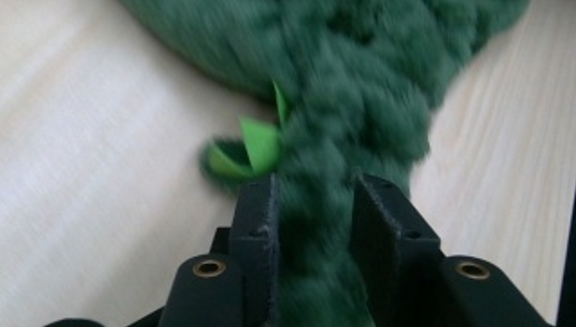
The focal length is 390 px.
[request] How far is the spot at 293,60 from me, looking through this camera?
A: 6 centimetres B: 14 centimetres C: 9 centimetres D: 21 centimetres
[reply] B
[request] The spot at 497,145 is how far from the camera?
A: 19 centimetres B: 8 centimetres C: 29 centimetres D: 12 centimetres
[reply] A
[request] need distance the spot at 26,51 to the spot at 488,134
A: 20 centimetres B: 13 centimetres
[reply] A
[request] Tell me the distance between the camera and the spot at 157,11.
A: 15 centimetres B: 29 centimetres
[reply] A
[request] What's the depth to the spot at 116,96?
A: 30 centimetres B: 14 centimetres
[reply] B
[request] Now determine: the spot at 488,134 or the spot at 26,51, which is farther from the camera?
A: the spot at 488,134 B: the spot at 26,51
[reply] A
